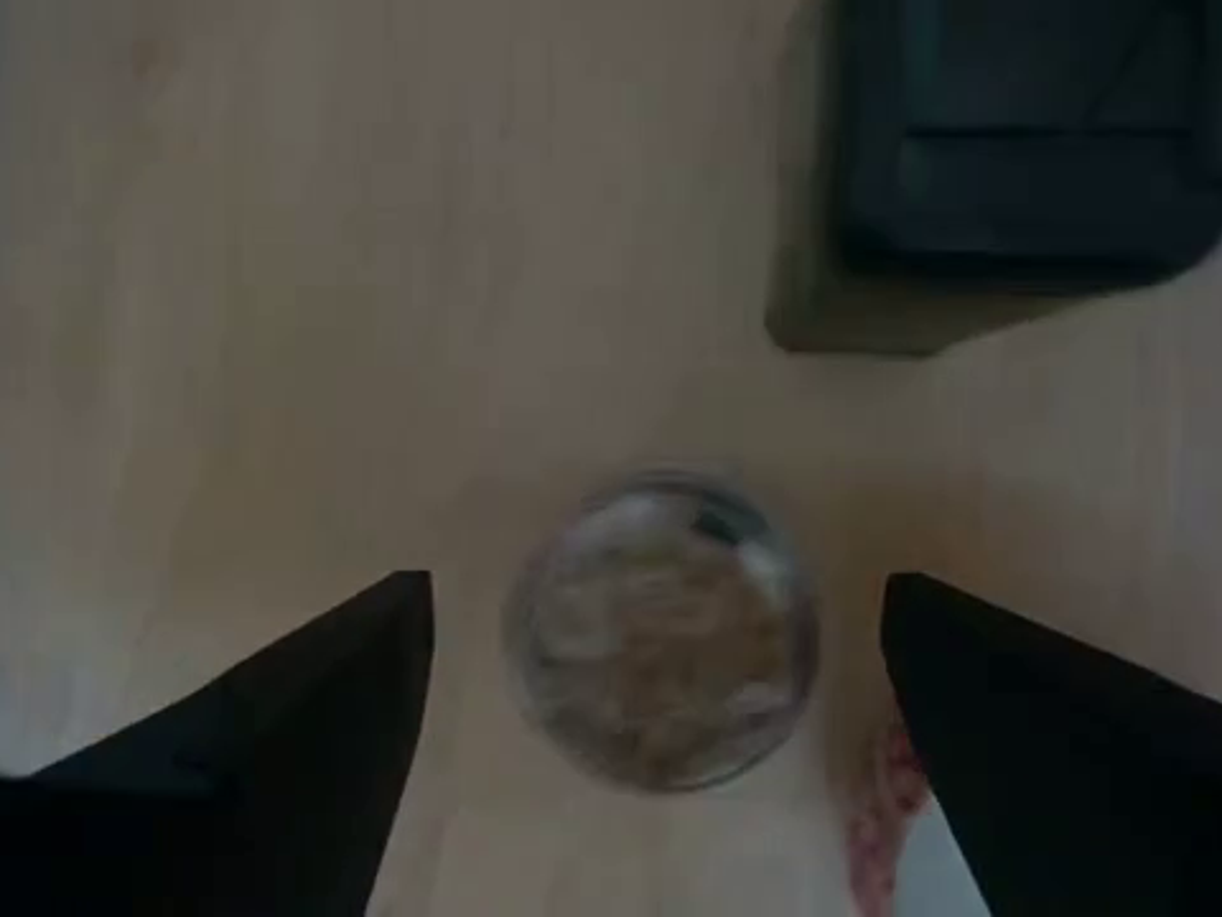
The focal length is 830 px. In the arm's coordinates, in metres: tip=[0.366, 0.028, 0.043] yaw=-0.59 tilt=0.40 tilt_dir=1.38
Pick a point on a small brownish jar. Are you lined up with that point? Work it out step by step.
Small brownish jar: at (663, 632)
Spot straight below the gripper: (681, 578)
Gap right in the picture: about -0.003 m
Gap up in the picture: about -0.010 m
Picture right, in the arm's axes = (cos(yaw), sin(yaw)) = (cos(-0.59), sin(-0.59)) = (0.831, -0.556)
Picture up, in the arm's axes = (-sin(yaw), cos(yaw)) = (0.556, 0.831)
Move = gap right * picture right + gap up * picture up = -0.003 * (0.831, -0.556) + (-0.010) * (0.556, 0.831) = (-0.008, -0.007) m
New position = tip + move = (0.366, 0.028) + (-0.008, -0.007) = (0.358, 0.021) m
Distance to move = sqrt((-0.008)^2 + (-0.007)^2) = 0.011 m
Lined up (within 0.02 m)? 0.011 < 0.02, so yes
